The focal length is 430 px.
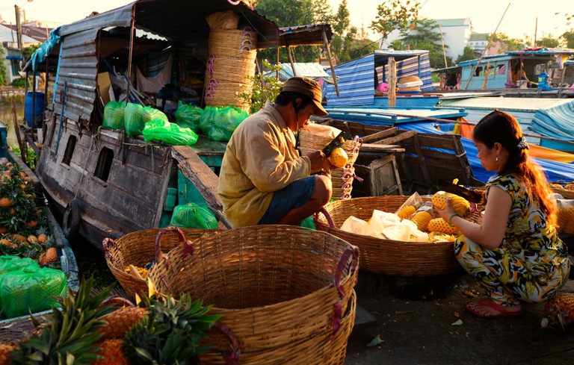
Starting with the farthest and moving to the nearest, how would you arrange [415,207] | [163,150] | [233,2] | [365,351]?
[233,2] → [163,150] → [415,207] → [365,351]

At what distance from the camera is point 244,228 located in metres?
2.29

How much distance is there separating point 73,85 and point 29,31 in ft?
168

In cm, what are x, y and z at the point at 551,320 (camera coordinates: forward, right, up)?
(273, 168, -88)

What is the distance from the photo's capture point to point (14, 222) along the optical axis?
22.5ft

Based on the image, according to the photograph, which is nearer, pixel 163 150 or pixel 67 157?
pixel 163 150

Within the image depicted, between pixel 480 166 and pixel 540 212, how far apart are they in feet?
16.0

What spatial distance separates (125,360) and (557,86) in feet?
70.5

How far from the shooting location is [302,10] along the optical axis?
29.9 meters

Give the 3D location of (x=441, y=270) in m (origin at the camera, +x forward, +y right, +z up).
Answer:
(3.22, 1.16, -0.66)

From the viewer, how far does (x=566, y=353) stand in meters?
2.48

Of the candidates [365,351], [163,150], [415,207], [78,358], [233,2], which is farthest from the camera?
[233,2]

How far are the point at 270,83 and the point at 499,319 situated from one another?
5.00 m

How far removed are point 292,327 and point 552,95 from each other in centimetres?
1847

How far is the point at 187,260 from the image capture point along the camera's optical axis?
211cm

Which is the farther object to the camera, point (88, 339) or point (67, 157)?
point (67, 157)

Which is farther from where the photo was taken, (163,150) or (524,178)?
(163,150)

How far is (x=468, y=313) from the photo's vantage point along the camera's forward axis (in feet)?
9.71

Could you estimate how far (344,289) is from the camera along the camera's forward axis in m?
1.62

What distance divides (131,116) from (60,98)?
4.43 metres

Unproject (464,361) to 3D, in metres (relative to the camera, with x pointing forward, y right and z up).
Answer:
(2.45, 1.01, -1.03)

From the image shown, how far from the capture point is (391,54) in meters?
16.8

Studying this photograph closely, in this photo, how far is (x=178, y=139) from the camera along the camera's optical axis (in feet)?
18.1
